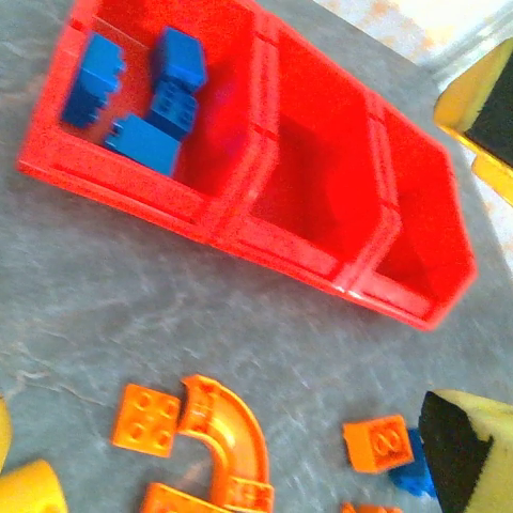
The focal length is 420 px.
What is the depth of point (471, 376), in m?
0.450
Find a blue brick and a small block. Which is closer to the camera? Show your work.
Blue brick: pixel (134, 138), depth ≈ 25.6 cm
Small block: pixel (149, 414), depth ≈ 22.7 cm
Compare the depths: 22.7 < 25.6
Closer to the camera: small block
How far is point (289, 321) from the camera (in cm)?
32.4
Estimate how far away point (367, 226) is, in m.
0.310
